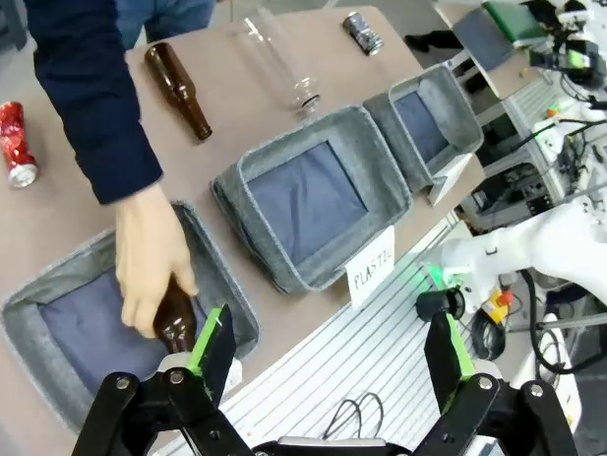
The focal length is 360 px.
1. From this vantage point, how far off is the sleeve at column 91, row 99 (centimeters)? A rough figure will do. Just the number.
30
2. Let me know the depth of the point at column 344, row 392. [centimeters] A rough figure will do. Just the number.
72
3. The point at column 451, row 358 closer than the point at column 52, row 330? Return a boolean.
True
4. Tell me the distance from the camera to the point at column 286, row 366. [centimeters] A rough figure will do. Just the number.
67
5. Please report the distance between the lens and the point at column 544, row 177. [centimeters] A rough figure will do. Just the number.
157
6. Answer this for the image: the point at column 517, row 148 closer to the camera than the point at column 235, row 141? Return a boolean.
False
